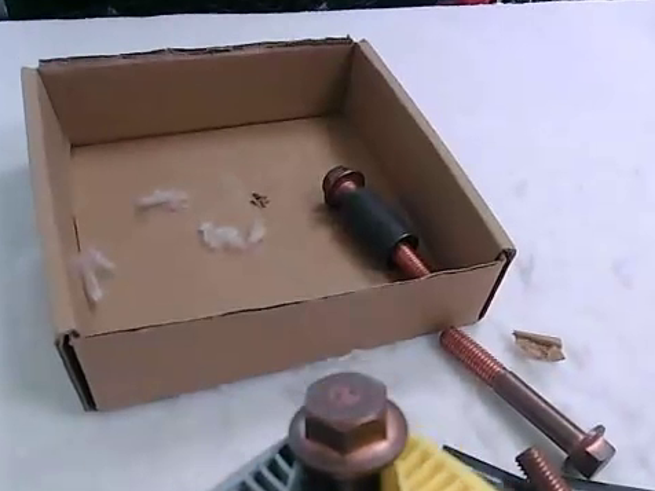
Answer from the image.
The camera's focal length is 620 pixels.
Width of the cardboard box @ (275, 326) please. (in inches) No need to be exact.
6in

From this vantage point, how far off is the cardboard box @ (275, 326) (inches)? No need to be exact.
9in

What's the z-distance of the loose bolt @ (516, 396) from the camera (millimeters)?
230mm

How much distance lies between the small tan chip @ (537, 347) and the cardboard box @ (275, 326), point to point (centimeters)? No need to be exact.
11cm

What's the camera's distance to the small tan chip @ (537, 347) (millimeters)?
251mm

